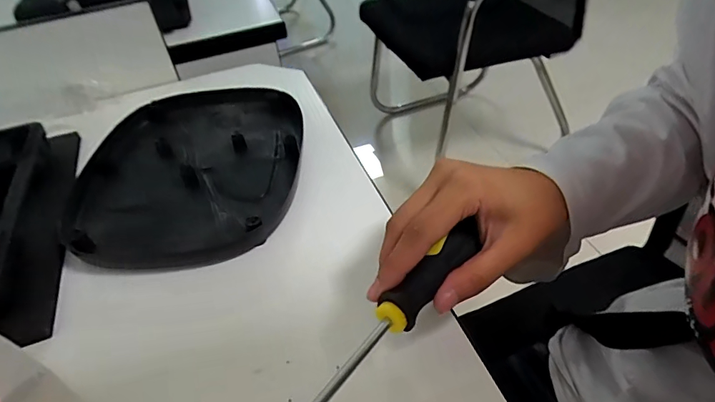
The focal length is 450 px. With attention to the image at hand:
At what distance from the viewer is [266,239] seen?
1.100 feet

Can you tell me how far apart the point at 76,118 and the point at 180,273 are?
0.872ft

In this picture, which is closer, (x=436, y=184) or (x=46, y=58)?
(x=436, y=184)

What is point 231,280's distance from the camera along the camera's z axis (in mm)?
313

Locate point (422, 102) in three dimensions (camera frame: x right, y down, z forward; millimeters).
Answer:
(253, -380, 1743)

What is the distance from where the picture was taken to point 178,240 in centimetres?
34.3

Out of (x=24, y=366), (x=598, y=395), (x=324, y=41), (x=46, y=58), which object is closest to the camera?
(x=24, y=366)

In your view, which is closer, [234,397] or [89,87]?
[234,397]

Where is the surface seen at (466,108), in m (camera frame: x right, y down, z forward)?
(0.371, -0.315, 1.533)

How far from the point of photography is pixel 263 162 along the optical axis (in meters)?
0.395

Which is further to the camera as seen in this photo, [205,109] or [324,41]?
[324,41]

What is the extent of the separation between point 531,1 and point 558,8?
10.4cm

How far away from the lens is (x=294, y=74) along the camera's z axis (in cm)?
53.4

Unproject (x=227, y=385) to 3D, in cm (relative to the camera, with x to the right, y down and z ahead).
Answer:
(-7.4, 10.5, 25.6)

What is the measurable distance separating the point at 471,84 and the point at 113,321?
1745mm

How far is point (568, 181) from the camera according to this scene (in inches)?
10.90

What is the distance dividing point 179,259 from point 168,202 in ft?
0.228

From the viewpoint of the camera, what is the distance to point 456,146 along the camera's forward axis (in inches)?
62.64

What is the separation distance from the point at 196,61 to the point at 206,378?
477mm

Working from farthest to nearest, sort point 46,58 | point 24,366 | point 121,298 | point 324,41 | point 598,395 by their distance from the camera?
point 324,41 > point 46,58 > point 598,395 > point 121,298 > point 24,366

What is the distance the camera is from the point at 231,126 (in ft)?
1.443

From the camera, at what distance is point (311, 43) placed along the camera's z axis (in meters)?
2.436

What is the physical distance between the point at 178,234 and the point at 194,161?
8.8 centimetres
